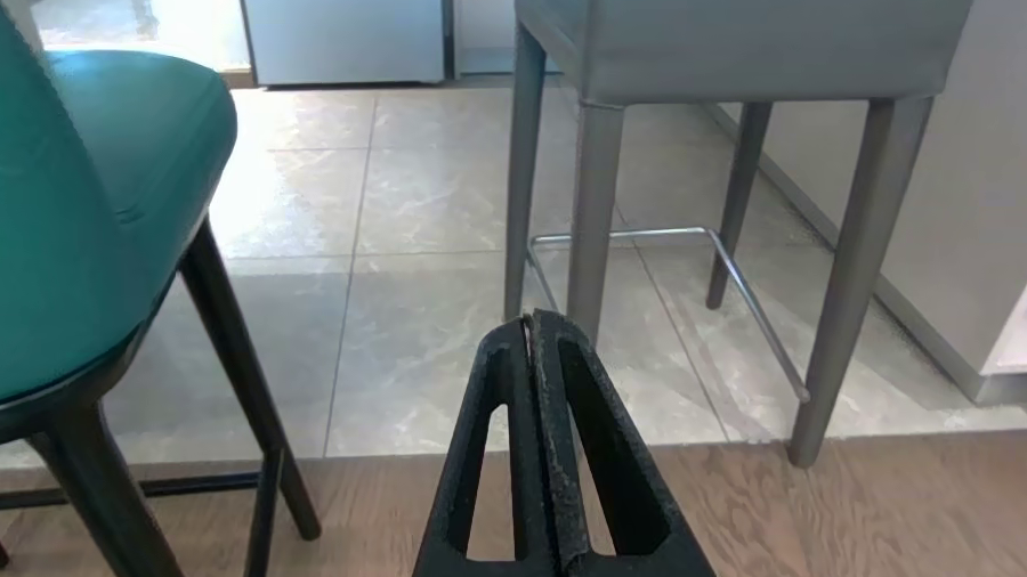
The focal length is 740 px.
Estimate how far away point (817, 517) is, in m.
1.031
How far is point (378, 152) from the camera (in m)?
2.069
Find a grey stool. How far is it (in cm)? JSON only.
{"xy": [754, 29], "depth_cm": 72.0}
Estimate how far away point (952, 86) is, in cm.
115.2
